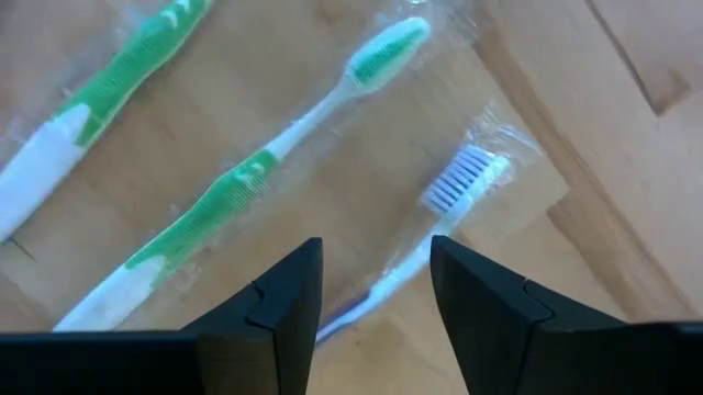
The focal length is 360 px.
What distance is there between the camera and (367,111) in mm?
128

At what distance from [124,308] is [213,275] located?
0.034 meters

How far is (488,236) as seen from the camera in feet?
0.461

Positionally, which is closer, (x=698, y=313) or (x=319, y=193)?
(x=319, y=193)

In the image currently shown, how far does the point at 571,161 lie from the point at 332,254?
0.100 metres

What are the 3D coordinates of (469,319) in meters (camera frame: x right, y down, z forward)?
(0.027, 0.029, 0.081)

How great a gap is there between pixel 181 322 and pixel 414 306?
0.089 metres

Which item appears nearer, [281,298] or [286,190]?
[281,298]

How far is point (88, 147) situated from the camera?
0.394ft

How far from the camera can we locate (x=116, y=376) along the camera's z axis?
0.034 m

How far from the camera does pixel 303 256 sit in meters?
0.088

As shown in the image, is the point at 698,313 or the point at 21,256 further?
the point at 698,313

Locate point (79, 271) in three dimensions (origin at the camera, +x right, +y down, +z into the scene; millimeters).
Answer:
(-97, 28, 127)

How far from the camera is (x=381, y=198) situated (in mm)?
134

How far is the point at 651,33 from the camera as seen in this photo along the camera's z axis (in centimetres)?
13.4

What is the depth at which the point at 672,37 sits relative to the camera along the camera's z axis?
0.136 metres

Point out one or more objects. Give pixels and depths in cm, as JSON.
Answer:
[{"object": "purple-and-white toothbrush", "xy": [441, 214], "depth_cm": 13.5}]

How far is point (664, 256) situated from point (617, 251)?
2.2 cm
